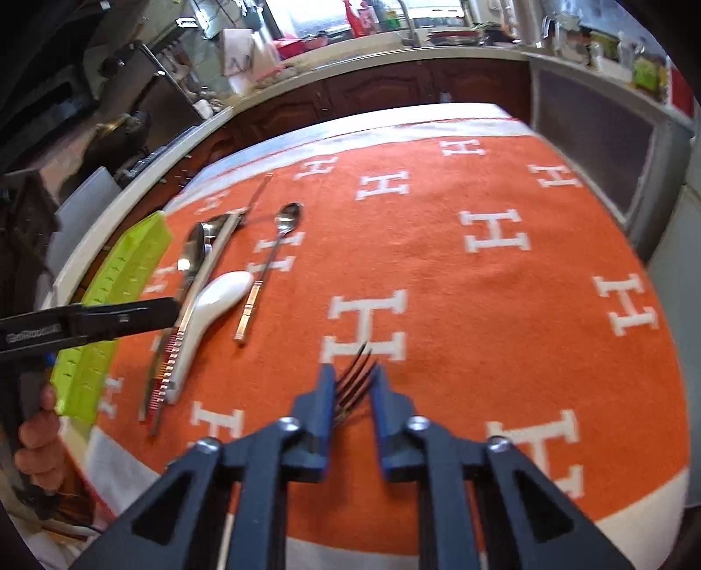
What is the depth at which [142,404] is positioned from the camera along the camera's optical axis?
16.0cm

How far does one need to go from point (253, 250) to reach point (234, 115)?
0.885m

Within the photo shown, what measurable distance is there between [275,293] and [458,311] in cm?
12.3

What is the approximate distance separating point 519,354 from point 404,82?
3.058ft

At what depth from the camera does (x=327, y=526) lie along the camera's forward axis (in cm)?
9.1

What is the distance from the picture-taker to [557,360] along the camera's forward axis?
10.4 centimetres

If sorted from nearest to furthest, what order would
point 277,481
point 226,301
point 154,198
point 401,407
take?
point 277,481 < point 401,407 < point 226,301 < point 154,198

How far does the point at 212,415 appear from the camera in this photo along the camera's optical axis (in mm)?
141

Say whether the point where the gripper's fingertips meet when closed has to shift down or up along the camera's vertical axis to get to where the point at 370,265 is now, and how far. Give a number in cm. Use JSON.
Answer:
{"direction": "up", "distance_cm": 6.1}

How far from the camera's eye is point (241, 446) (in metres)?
0.072

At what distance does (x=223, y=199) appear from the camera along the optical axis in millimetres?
332

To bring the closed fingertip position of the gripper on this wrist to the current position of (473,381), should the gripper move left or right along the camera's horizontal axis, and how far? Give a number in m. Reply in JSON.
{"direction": "right", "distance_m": 0.057}

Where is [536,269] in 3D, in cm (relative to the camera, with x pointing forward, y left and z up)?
(13.7, -11.5, 2.1)

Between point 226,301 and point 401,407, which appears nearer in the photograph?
point 401,407

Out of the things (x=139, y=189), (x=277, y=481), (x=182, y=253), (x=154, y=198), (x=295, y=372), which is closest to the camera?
(x=277, y=481)

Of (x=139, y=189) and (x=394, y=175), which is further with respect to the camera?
(x=139, y=189)

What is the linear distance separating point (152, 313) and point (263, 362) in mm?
76

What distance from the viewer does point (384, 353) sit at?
0.450 feet

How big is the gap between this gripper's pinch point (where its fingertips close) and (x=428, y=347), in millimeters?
41

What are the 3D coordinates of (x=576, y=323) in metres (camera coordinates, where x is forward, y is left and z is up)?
(0.110, -0.124, -0.011)

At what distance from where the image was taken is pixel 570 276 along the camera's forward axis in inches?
4.95

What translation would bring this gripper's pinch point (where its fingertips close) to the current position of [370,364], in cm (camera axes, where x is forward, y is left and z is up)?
(0.6, -0.9, 0.5)

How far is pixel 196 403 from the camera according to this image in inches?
5.86

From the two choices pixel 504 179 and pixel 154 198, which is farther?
pixel 154 198

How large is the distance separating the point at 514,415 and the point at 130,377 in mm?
297

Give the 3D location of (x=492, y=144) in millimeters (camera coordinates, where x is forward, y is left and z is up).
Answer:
(238, -162, 182)

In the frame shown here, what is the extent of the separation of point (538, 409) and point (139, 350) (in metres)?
0.314
